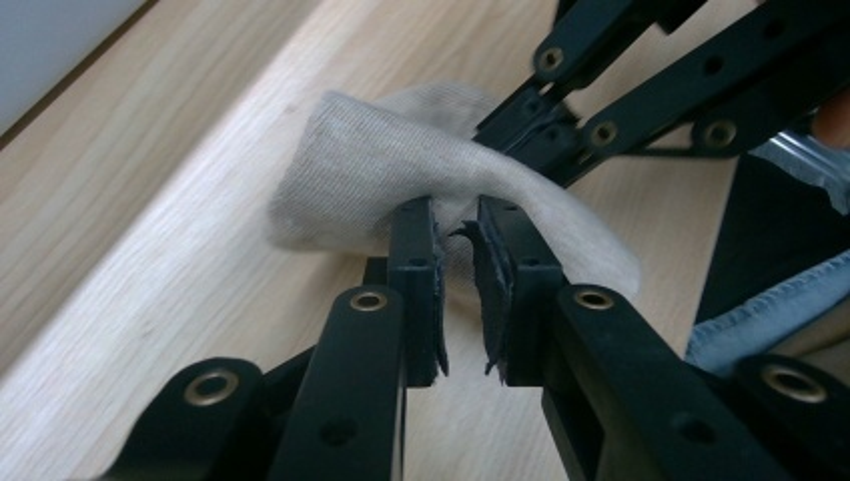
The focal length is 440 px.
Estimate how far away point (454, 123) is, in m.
0.124
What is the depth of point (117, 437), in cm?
11.2
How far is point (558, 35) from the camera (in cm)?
10.4
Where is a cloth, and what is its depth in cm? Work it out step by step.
Pixel: (738, 335)
Edge pixels: (762, 295), (784, 338)
Apparent size = √((784 - 762)² + (338 - 295)²) = 48 px
Real size ≈ 2.5 cm
Distance = focal length × real size / apparent size = 440 × 2.5 / 48 = 22.9 cm
